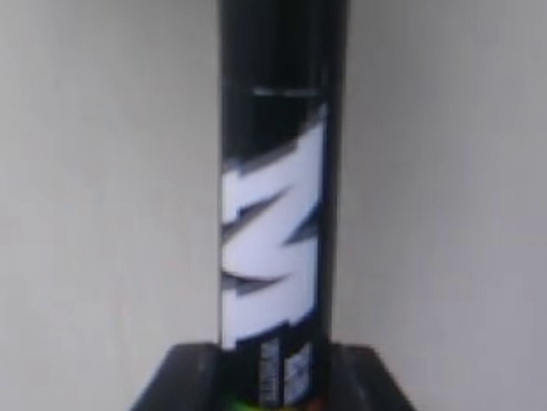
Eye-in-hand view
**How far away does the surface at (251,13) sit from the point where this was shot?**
Its depth is about 0.087 meters.

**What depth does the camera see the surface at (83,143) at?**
It's about 0.139 meters away.

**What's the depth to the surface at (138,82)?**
0.135 meters from the camera.

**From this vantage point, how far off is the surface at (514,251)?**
About 0.147 meters.

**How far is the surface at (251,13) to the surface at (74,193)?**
0.065 meters or so.

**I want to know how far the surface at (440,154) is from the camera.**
Somewhere near 0.140 meters.

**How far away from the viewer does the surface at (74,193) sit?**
The surface at (74,193) sits about 0.143 meters away.

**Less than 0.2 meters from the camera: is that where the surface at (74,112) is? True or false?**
True.

